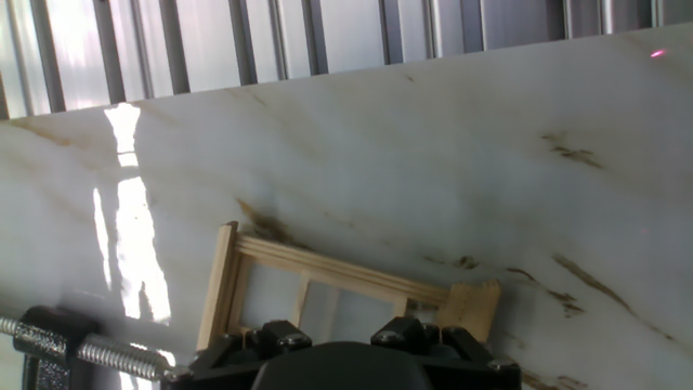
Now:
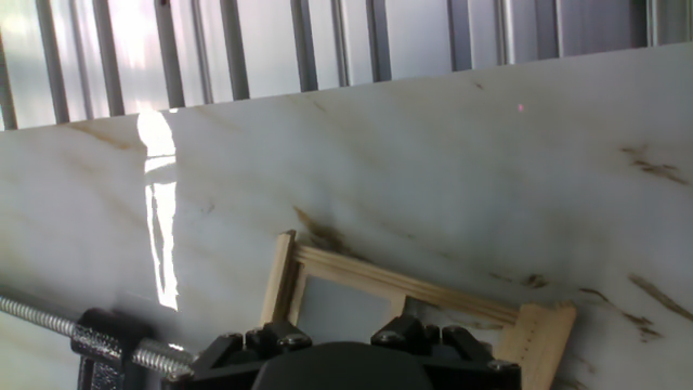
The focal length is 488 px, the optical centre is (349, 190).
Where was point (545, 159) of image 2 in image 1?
[472, 148]
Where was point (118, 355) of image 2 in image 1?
[62, 351]
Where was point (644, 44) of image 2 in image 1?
[562, 38]
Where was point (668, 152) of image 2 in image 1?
[584, 138]
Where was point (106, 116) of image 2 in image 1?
[47, 112]
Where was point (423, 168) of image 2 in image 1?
[361, 158]
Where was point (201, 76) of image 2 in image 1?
[142, 71]
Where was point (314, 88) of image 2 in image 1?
[254, 81]
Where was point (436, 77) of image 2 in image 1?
[372, 70]
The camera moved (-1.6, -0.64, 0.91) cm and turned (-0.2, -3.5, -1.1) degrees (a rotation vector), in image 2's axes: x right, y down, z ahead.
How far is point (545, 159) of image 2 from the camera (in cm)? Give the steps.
Same point in image 1: (472, 148)
Lens distortion: small
Corrected for the turn = (472, 148) rotated by (0.2, 3.5, 1.1) degrees = (505, 148)
Disparity in x = 505 - 545 = -40 px
Pixels from centre = 505 - 349 = 156 px
Depth = (focal length * move right - pixels from centre * move ahead) / disparity = (488 * (-1.6) - 156 * 0.91) / (-40) = (-780.8 - 141.96) / (-40) = -922.76 / (-40) = 23.1 cm
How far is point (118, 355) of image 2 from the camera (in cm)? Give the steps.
Same point in image 1: (62, 351)
Lens distortion: small
Corrected for the turn = (62, 351) rotated by (0.2, 3.5, 1.1) degrees = (98, 339)
Disparity in x = 98 - 118 = -20 px
Pixels from centre = 98 - 349 = -251 px
Depth = (focal length * move right - pixels from centre * move ahead) / disparity = (488 * (-1.6) - (-251) * 0.91) / (-20) = (-780.8 - (-228.41)) / (-20) = -552.39 / (-20) = 27.6 cm
